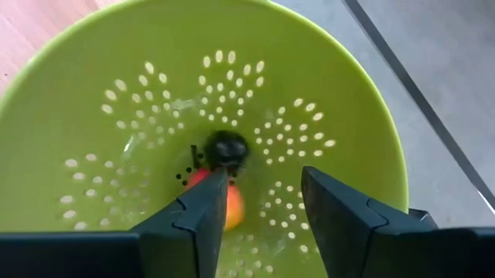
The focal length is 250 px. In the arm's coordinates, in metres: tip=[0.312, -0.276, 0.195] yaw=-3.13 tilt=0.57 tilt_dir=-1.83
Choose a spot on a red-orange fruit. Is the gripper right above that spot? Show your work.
Red-orange fruit: at (233, 208)
Where the gripper would land: (249, 183)
Gap right in the picture ≈ -0.010 m
Gap up in the picture ≈ -0.014 m
Picture right, in the arm's axes = (cos(yaw), sin(yaw)) = (cos(-3.13), sin(-3.13)) = (-1.000, -0.012)
Picture up, in the arm's axes = (-sin(yaw), cos(yaw)) = (0.012, -1.000)
Move = gap right * picture right + gap up * picture up = -0.010 * (-1.000, -0.012) + (-0.014) * (0.012, -1.000) = (0.010, 0.014) m
Goal = tip + move = (0.312, -0.276) + (0.010, 0.014) = (0.322, -0.262) m
Length of the move = sqrt(0.010^2 + 0.014^2) = 0.017 m
Lined up (within 0.02 m)? 0.017 < 0.02, so yes
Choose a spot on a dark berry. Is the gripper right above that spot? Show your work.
Dark berry: at (226, 149)
Where the gripper would land: (249, 183)
Gap right in the picture ≈ -0.015 m
Gap up in the picture ≈ 0.019 m
Picture right, in the arm's axes = (cos(yaw), sin(yaw)) = (cos(-3.13), sin(-3.13)) = (-1.000, -0.012)
Picture up, in the arm's axes = (-sin(yaw), cos(yaw)) = (0.012, -1.000)
Move = gap right * picture right + gap up * picture up = -0.015 * (-1.000, -0.012) + 0.019 * (0.012, -1.000) = (0.015, -0.019) m
Goal = tip + move = (0.312, -0.276) + (0.015, -0.019) = (0.327, -0.295) m
Length of the move = sqrt(0.015^2 + (-0.019)^2) = 0.024 m
Lined up (within 0.02 m)? 0.024 >= 0.02, so no
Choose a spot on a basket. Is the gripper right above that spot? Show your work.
Basket: at (155, 77)
Where the gripper would land: (249, 183)
Gap right in the picture ≈ -0.052 m
Gap up in the picture ≈ 0.051 m
Picture right, in the arm's axes = (cos(yaw), sin(yaw)) = (cos(-3.13), sin(-3.13)) = (-1.000, -0.012)
Picture up, in the arm's axes = (-sin(yaw), cos(yaw)) = (0.012, -1.000)
Move = gap right * picture right + gap up * picture up = -0.052 * (-1.000, -0.012) + 0.051 * (0.012, -1.000) = (0.053, -0.050) m
Goal = tip + move = (0.312, -0.276) + (0.053, -0.050) = (0.365, -0.326) m
Length of the move = sqrt(0.053^2 + (-0.050)^2) = 0.073 m
Lined up (within 0.02 m)? 0.073 >= 0.02, so no
